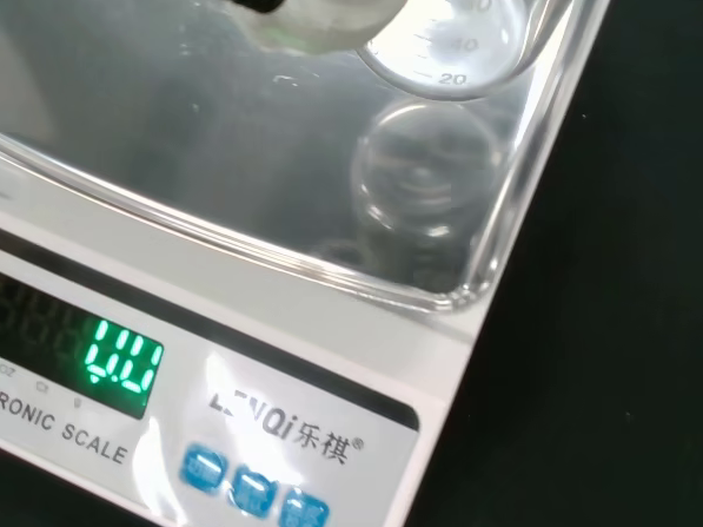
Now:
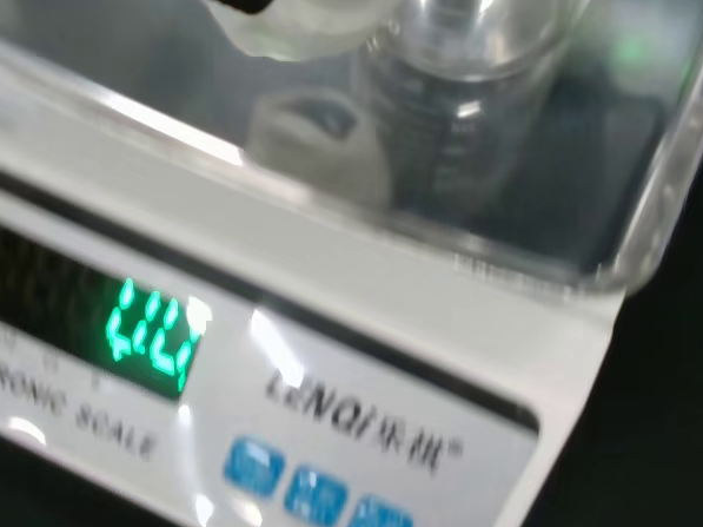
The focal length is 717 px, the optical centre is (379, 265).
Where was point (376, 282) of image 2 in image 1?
[295, 316]
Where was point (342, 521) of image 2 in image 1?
[273, 509]
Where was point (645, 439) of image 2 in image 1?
[530, 444]
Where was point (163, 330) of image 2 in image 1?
[131, 359]
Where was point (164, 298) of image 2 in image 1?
[132, 333]
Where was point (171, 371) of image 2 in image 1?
[137, 391]
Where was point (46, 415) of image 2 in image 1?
[37, 430]
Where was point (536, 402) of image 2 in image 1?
[415, 405]
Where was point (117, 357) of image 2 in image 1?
[94, 381]
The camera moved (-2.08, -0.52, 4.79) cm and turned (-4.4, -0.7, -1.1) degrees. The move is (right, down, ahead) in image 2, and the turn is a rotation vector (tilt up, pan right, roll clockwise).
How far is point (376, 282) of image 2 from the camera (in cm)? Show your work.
Match in image 1: (295, 316)
Lens distortion: small
With the camera's turn undone = (295, 316) rotated by (4.4, 0.7, 1.1) degrees = (304, 259)
Disparity in x = 304 - 376 = -72 px
Pixels from centre = 304 - 379 = -75 px
Depth = (focal length * move right - pixels from centre * move ahead) / disparity = (717 * (-2.08) - (-75) * 4.79) / (-72) = (-1491.36 - (-359.25)) / (-72) = -1132.11 / (-72) = 15.7 cm
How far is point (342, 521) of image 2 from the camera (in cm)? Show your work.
Match in image 1: (273, 509)
Lens distortion: small
With the camera's turn undone = (273, 509) rotated by (4.4, 0.7, 1.1) degrees = (280, 447)
Disparity in y = 447 - 521 = -74 px
Pixels from centre = 447 - 265 = 182 px
Depth = (focal length * move down - pixels from centre * move ahead) / disparity = (717 * (-0.52) - 182 * 4.79) / (-74) = (-372.84 - 871.78) / (-74) = -1244.62 / (-74) = 16.8 cm
